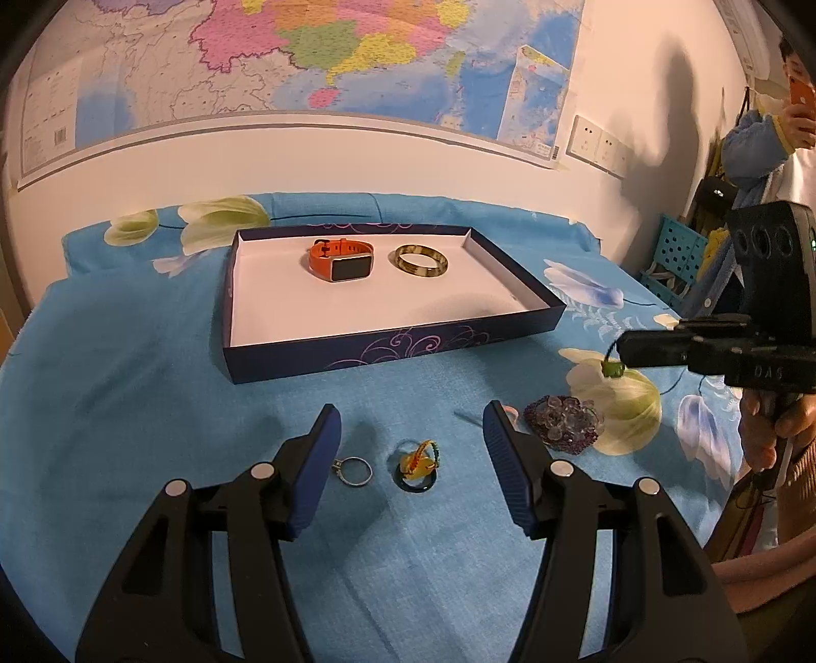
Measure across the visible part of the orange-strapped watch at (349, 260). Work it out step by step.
Actual size: about 6.1 cm
Opposite edges: (309, 260), (372, 260)
Size in the image = 372 - 309 = 63 px
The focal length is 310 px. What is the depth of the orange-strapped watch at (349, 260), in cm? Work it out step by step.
Depth = focal length * actual size / size in the image = 310 * 6.1 / 63 = 30.0 cm
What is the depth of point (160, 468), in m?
0.117
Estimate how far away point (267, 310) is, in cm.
23.9
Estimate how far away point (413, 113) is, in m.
0.357
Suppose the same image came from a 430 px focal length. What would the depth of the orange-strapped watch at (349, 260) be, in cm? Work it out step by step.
Depth = focal length * actual size / size in the image = 430 * 6.1 / 63 = 41.6 cm
